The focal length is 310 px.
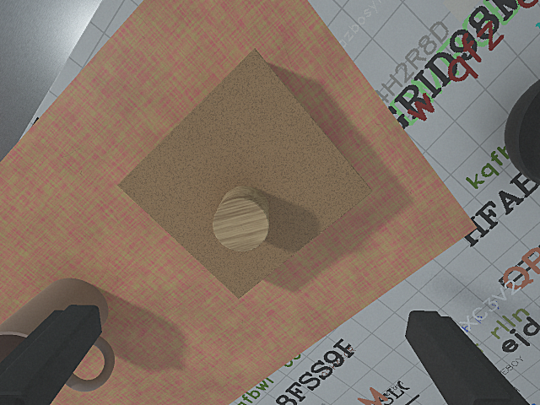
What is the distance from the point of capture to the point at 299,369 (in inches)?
14.87

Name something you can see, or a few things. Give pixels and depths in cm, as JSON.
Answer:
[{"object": "box", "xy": [248, 153], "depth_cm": 25.0}, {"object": "cylinder", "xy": [242, 218], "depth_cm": 22.4}]

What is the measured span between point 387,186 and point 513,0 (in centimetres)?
18.5

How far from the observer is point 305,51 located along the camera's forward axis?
27.7 cm

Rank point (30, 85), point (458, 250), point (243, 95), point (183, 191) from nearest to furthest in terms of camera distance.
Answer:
point (243, 95) < point (183, 191) < point (458, 250) < point (30, 85)

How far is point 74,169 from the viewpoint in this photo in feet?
1.00

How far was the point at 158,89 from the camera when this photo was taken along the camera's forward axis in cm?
28.5

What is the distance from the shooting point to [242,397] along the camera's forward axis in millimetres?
390

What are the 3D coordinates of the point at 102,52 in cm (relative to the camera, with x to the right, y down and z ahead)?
(-14.7, -13.2, 27.6)

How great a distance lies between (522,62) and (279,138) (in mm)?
233

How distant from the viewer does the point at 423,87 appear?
11.26 inches

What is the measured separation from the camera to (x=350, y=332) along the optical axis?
1.190 feet

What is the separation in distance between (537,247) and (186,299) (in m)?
0.38

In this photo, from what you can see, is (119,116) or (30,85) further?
(30,85)

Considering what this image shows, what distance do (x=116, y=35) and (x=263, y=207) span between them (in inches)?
7.93

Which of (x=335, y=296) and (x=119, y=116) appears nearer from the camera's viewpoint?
(x=119, y=116)

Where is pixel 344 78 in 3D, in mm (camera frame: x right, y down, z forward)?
(67, -112, 283)

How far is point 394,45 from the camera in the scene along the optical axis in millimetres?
276
